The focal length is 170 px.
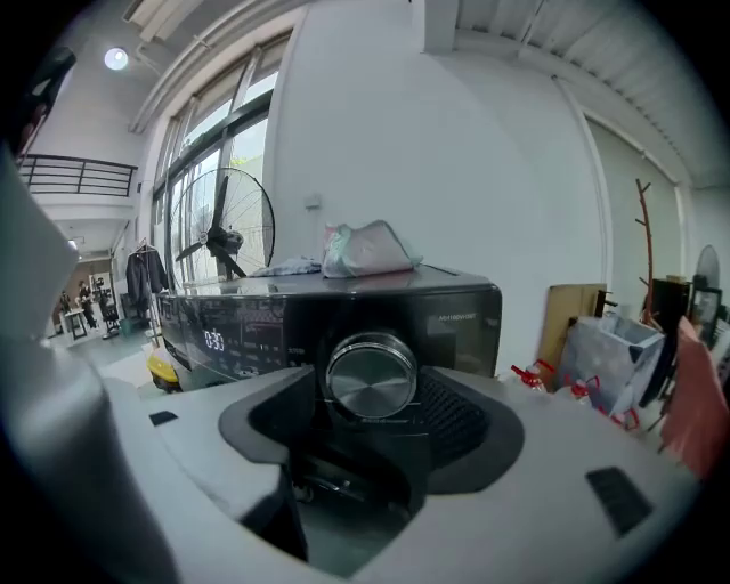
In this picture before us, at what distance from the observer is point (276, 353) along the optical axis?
12.9 centimetres

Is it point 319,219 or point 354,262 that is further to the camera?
point 319,219

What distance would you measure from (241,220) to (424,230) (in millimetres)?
1129

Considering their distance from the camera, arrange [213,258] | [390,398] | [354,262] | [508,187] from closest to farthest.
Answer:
[390,398] → [354,262] → [508,187] → [213,258]

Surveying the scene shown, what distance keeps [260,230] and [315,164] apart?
565mm

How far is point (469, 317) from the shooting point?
0.120m

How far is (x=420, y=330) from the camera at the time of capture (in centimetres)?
11.9

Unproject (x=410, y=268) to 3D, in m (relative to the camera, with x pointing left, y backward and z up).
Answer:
(-0.078, -0.297, 0.034)

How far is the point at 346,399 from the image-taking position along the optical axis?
107mm

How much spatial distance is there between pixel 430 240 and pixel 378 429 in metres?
0.946

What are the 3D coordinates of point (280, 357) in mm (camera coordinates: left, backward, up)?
(71, -129, -58)

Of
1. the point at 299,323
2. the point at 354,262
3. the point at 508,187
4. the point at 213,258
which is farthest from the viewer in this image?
the point at 213,258

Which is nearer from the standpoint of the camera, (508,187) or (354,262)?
(354,262)

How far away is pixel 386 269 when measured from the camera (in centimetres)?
26.9

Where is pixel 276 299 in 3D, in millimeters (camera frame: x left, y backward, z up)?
(71, -128, -9)

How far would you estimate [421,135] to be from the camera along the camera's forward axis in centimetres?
79.3

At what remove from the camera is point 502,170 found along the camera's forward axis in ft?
2.436

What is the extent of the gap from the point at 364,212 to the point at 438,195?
16.98 inches

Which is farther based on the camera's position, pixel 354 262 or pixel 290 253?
pixel 290 253

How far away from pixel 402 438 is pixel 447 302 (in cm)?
12.6

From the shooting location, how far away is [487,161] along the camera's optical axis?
751 millimetres

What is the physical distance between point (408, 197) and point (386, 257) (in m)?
0.802

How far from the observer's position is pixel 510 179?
0.744 m
